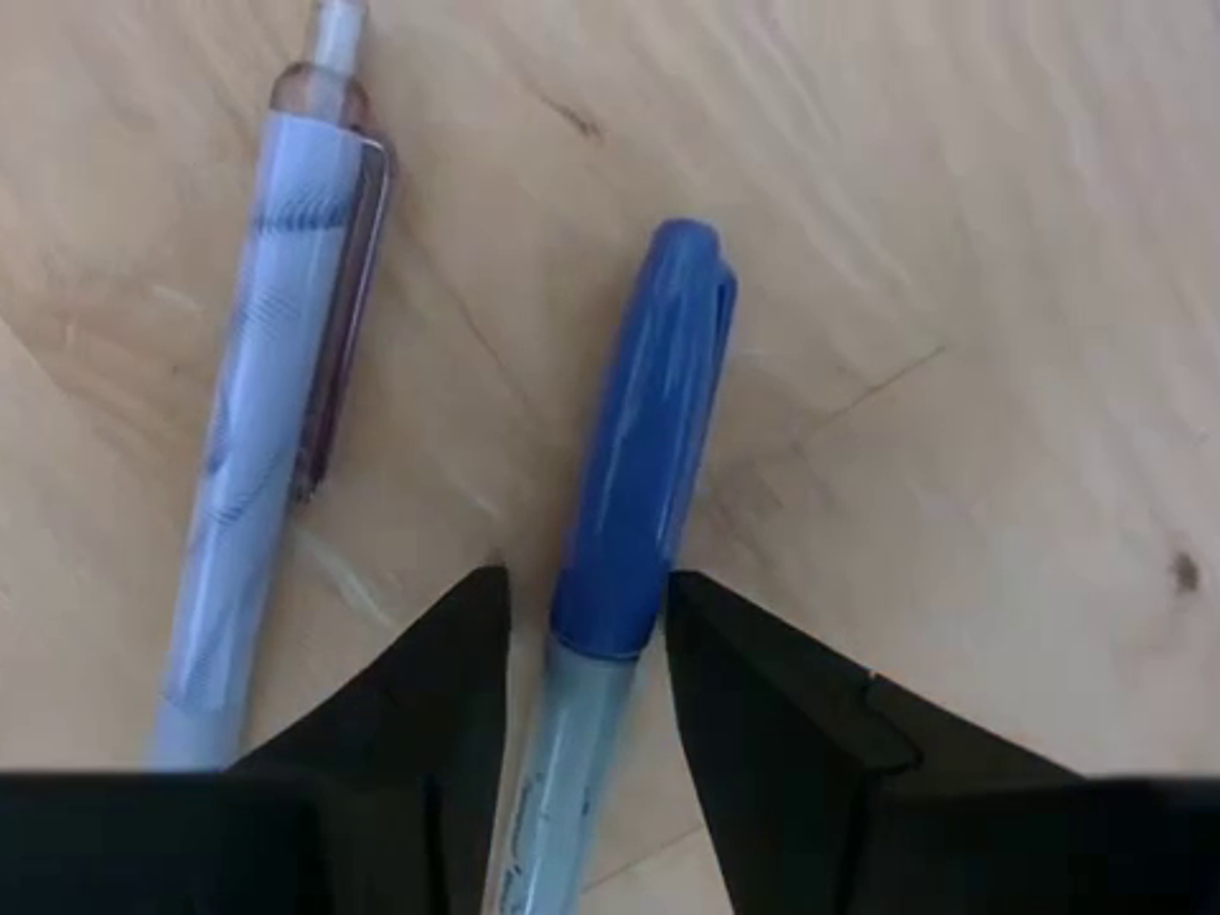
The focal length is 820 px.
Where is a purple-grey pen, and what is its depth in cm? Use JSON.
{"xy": [268, 435], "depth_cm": 9.7}
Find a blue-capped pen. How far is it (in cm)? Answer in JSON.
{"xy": [639, 484], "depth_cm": 9.5}
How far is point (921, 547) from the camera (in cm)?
10.5
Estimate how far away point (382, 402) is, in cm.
10.1
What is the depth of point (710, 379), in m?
0.09
